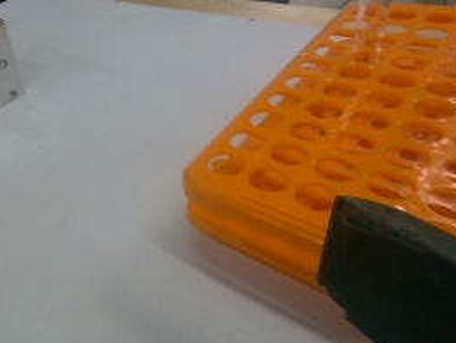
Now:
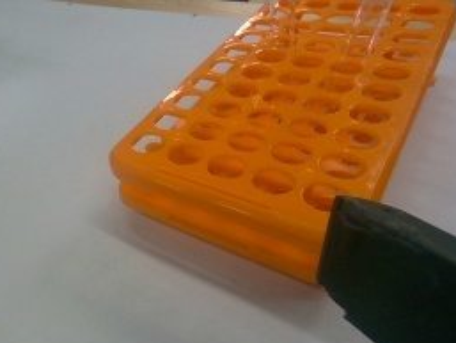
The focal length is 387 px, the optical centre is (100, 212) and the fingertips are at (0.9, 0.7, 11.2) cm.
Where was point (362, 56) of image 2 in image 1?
out of view
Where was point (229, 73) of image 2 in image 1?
[308, 90]
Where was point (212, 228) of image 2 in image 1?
[291, 259]
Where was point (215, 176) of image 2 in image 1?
[304, 207]
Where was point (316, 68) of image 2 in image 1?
[409, 88]
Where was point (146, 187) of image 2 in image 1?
[220, 210]
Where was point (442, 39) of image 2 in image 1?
out of view
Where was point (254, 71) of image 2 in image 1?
[336, 89]
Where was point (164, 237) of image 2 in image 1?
[232, 262]
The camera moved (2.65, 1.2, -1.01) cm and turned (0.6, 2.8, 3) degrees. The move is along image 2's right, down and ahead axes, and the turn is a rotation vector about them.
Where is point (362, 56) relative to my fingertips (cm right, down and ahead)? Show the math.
In image 1: out of view, so can't triangulate
Estimated depth ≈ 23.2 cm
Right of the camera ≈ 15.9 cm
Down from the camera ≈ -9.5 cm
Offset = (right, down, depth) − fingertips = (15.9, -9.5, 23.2) − (0.9, 0.7, 11.2) = (15.0, -10.2, 12.0) cm
Between the fingers? no
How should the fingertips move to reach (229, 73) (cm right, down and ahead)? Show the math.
In image 1: (308, 90)
Lens distortion: small
With the camera's turn undone = (308, 90) rotated by (-0.6, -2.8, -3) degrees = (277, 87)
Disparity in x = 277 − 229 = 48 px
Pixels from centre = 277 − 100 = 177 px
Depth = (focal length × move right − pixels from centre × move ahead) ÷ disparity = (387 × 2.65 − 177 × (-1.01)) ÷ 48 = (1025.55 − (-178.77)) ÷ 48 = 1204.32 ÷ 48 = 25.1 cm
Right of the camera = (x − centre x) × depth ÷ focal length = (229 − 100) × 25.1 ÷ 387 = 8.4 cm
Down from the camera = (y − centre y) × depth ÷ focal length = (73 − 212) × 25.1 ÷ 387 = -9.0 cm
Offset = (right, down, depth) − fingertips = (8.4, -9.0, 25.1) − (0.9, 0.7, 11.2) = (7.5, -9.7, 13.9) cm
Between the fingers? no
